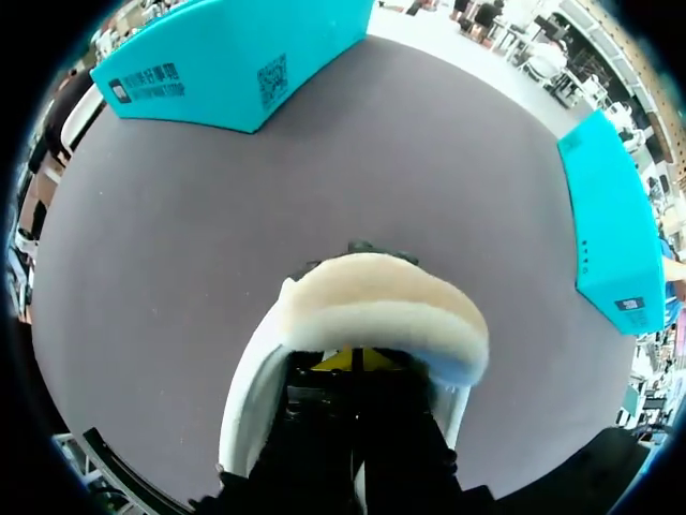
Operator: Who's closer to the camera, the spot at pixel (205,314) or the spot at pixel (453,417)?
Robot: The spot at pixel (453,417).
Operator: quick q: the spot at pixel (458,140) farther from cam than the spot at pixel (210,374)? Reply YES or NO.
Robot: YES.
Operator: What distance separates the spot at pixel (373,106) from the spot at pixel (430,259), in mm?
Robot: 167mm.
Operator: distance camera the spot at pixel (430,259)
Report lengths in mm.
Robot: 165mm.
